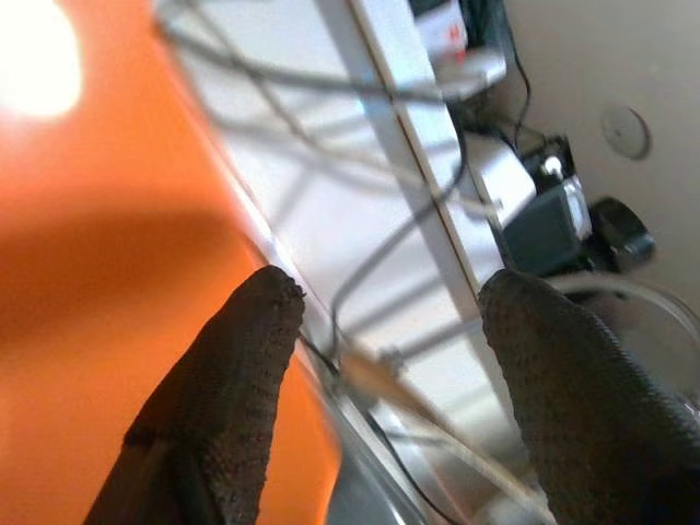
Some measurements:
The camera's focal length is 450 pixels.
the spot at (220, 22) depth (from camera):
352 millimetres
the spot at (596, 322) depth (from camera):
76 millimetres
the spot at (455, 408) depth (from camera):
617 millimetres
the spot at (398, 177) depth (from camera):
449 millimetres
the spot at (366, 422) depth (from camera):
563 millimetres
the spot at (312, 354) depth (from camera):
489 millimetres
